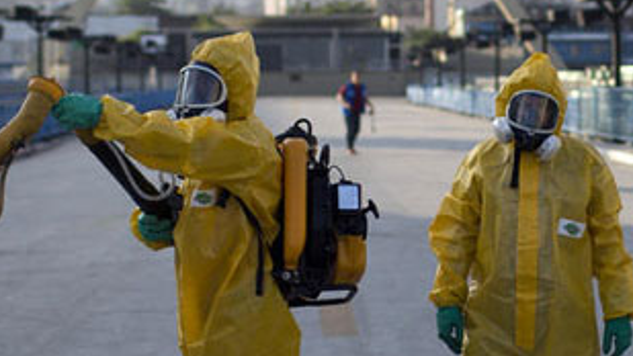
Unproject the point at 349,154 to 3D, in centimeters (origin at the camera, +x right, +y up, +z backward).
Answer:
(68, 49, -2387)

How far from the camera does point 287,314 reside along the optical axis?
397 centimetres

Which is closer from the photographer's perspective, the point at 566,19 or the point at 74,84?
the point at 566,19

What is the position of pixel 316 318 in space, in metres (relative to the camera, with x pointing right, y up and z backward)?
(0.00, -1.05, -8.60)

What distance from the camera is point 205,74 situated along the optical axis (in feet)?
13.1

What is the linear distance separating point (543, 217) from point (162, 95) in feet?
160

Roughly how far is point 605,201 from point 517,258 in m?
0.43

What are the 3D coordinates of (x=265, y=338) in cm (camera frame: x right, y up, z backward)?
(-17, -54, -387)

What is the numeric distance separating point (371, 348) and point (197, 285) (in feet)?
12.2

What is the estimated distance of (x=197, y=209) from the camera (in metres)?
3.92

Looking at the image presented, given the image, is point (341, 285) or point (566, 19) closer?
point (341, 285)

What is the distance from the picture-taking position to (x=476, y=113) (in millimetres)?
45724

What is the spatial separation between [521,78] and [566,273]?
0.78 m

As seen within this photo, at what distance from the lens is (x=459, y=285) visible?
174 inches

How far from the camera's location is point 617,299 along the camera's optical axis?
4.42 metres

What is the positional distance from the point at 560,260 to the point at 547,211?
0.19 m

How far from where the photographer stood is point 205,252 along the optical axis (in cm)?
387

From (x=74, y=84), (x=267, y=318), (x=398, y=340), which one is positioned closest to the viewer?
(x=267, y=318)

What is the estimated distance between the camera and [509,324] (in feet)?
14.0

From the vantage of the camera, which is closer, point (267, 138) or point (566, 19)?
point (267, 138)

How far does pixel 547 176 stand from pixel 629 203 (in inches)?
459

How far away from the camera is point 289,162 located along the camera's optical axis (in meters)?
3.93

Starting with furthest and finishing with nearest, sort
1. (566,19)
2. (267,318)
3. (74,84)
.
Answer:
(74,84) → (566,19) → (267,318)
